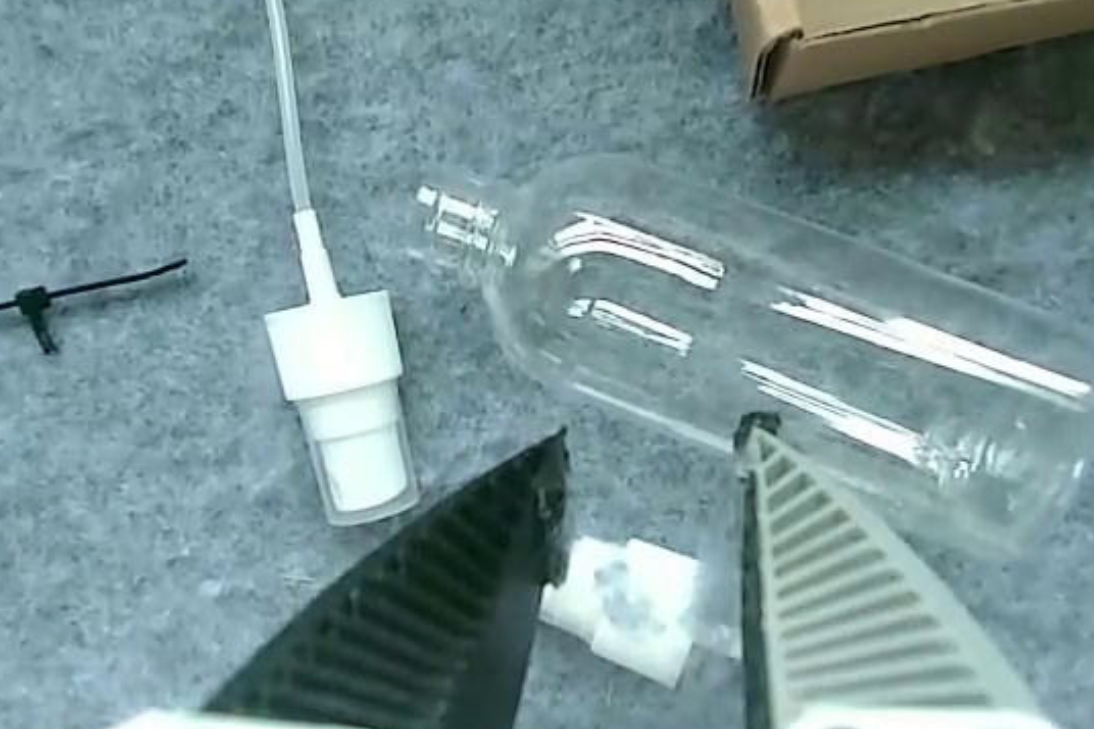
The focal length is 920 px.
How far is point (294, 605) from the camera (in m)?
0.188
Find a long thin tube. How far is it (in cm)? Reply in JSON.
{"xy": [274, 23], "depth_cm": 18.0}
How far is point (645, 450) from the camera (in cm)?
17.7
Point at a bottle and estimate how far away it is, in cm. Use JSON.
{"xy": [672, 301], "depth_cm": 17.4}
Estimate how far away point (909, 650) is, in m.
0.088
